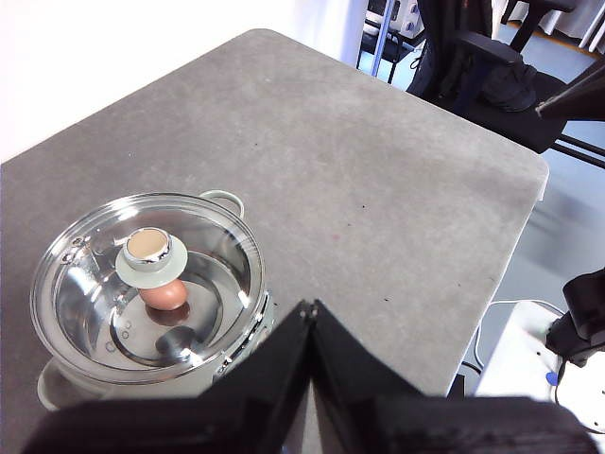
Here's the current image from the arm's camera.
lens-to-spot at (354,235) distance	71.8 centimeters.
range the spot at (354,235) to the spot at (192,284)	27.5 centimeters.
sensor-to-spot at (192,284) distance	59.3 centimeters.
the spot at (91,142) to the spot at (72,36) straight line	17.9 centimeters.
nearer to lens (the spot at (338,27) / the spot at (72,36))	The spot at (72,36).
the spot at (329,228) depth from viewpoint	72.4 centimeters.
